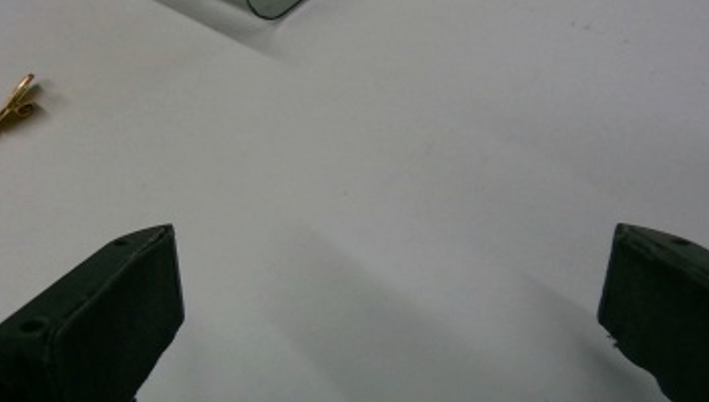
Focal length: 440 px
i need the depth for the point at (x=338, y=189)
Close to 14.7 cm.
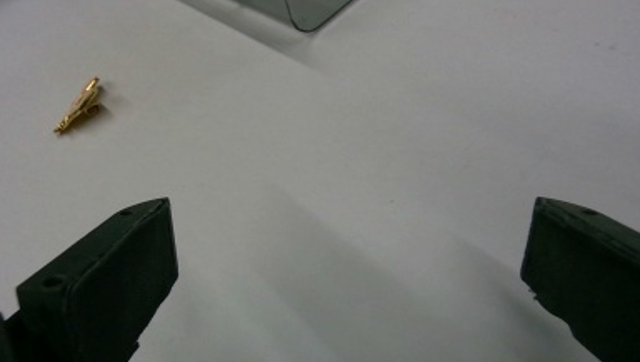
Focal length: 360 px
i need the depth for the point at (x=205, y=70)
Close to 19.5 cm.
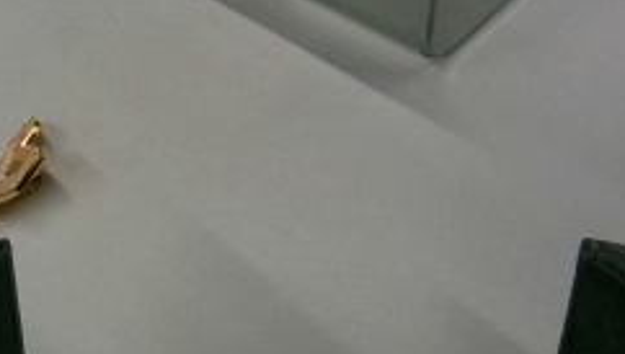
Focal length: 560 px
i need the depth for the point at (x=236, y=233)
Close to 14.2 cm.
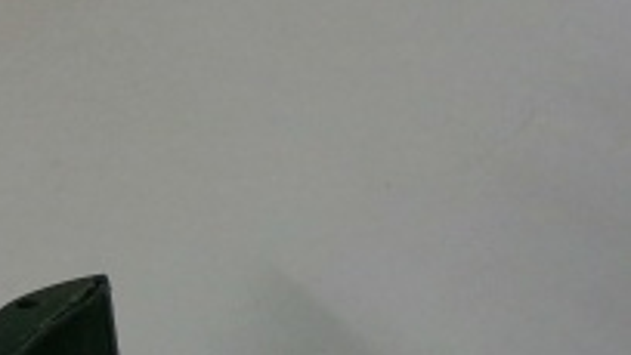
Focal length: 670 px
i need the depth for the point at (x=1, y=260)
Close to 14.8 cm.
